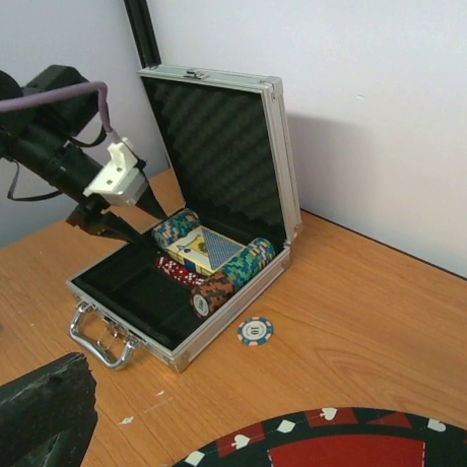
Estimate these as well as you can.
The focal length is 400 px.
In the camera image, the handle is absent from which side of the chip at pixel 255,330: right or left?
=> right
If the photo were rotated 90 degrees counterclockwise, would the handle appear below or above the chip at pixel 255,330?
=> below
